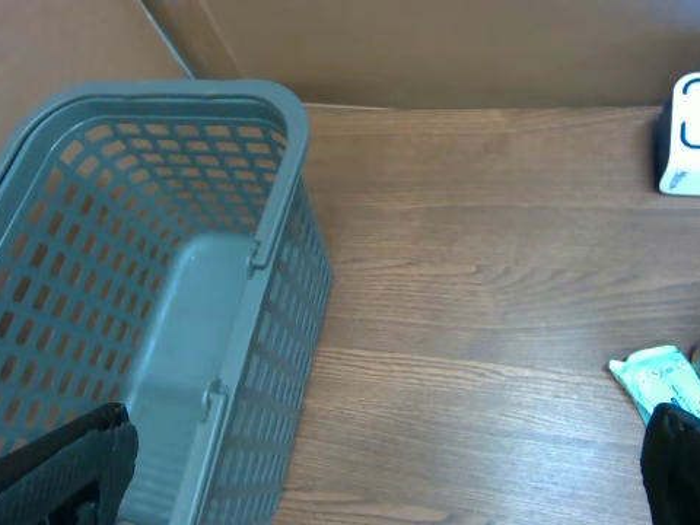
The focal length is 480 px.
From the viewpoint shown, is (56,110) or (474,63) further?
(474,63)

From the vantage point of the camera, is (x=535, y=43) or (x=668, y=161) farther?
(x=535, y=43)

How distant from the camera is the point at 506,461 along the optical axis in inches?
19.55

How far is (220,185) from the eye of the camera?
1.830ft

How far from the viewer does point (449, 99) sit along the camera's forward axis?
0.726 metres

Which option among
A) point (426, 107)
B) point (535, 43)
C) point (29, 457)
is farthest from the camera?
point (426, 107)

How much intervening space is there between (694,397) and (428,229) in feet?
1.137

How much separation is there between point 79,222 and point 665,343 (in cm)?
65.3

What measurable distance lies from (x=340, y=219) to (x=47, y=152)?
35.1 centimetres

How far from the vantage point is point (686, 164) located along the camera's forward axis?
0.527 metres

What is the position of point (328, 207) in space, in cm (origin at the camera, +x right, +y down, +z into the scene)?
(-3.0, -7.9, 68.5)

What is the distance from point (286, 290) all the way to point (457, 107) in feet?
1.537

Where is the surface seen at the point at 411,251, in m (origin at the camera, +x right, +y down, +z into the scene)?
(0.082, -0.015, 0.626)

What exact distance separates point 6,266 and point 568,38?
669 millimetres

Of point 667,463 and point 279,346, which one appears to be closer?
point 667,463

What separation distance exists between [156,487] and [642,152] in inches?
29.16

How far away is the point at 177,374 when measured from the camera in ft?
2.036

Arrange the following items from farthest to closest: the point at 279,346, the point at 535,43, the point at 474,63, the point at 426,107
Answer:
the point at 426,107 → the point at 474,63 → the point at 535,43 → the point at 279,346

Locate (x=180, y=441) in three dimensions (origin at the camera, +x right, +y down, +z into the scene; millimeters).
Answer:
(-207, 218, 583)

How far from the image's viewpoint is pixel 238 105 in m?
0.423

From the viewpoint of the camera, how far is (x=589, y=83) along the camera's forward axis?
24.84 inches

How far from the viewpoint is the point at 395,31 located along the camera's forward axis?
0.642 meters

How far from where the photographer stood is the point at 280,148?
17.83 inches
